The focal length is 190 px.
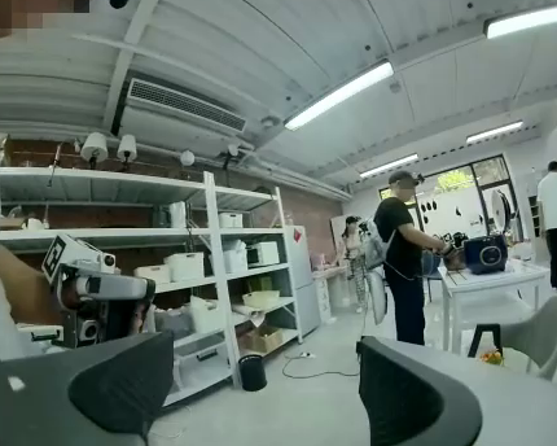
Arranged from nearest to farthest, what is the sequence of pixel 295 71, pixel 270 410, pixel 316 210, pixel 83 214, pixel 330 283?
pixel 270 410 < pixel 83 214 < pixel 295 71 < pixel 330 283 < pixel 316 210

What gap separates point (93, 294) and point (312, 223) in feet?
13.919

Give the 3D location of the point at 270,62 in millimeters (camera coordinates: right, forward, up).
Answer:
(-56, 1650, 1552)

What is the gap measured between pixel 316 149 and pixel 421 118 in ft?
6.131

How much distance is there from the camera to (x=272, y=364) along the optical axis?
1.714 metres

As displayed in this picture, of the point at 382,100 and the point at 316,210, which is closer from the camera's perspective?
the point at 382,100

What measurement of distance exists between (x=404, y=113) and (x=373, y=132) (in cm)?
62.1

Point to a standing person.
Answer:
(404, 263)

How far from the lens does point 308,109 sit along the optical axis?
1.881 m

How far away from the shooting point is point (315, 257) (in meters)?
3.653

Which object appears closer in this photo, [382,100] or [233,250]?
[233,250]

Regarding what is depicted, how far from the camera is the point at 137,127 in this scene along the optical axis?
163.5 centimetres

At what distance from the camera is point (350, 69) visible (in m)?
1.821

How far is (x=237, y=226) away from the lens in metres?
1.911

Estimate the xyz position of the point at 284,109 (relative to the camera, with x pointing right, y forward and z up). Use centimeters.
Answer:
(8.8, 235.4, 143.9)

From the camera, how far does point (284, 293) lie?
233.0cm

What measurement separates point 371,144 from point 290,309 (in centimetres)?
324.6

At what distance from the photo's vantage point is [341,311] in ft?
10.124
